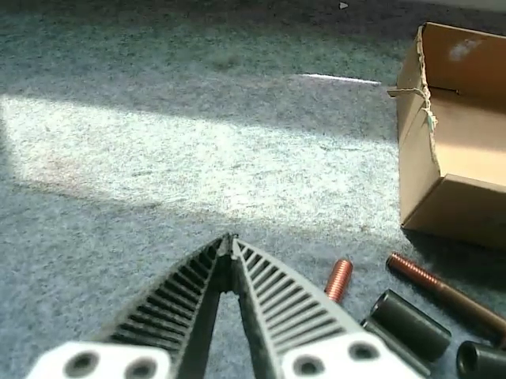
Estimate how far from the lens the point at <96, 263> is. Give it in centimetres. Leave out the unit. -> 19.5
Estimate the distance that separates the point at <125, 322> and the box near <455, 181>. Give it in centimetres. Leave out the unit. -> 16.4
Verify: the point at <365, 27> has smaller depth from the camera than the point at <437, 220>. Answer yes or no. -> No.
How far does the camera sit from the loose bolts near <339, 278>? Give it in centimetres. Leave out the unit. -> 19.2
